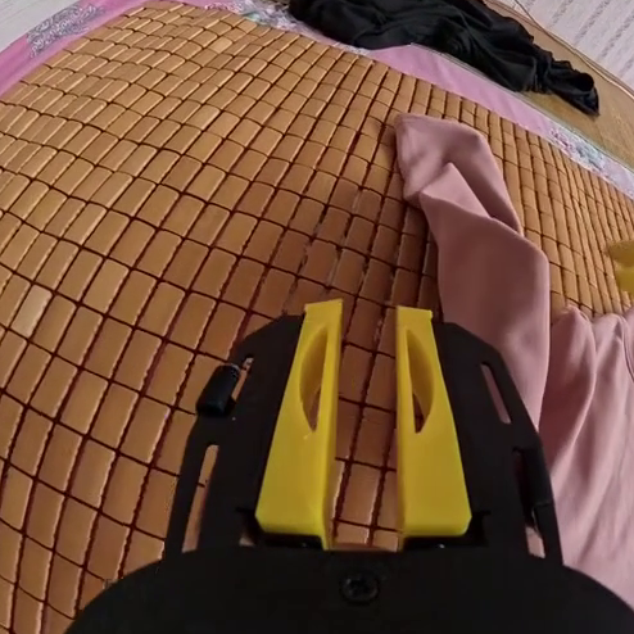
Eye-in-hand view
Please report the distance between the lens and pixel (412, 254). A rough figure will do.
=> ~12 inches
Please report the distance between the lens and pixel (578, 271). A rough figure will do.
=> ~13 inches
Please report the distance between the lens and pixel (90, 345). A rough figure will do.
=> ~9 inches
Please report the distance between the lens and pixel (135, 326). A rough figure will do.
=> ~9 inches
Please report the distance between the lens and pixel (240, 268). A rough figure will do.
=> ~10 inches
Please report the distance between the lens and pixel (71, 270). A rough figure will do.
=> ~9 inches
